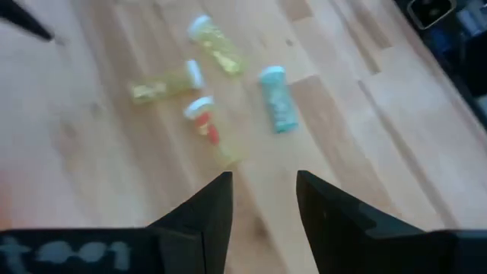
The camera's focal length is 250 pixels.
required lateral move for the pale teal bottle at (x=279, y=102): right
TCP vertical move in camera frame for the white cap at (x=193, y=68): up
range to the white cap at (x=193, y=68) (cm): 21.9
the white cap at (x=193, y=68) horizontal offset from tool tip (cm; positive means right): -5.7
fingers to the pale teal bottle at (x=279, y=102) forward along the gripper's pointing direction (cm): 14.6
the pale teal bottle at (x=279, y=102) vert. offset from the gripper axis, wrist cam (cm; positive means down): -0.7
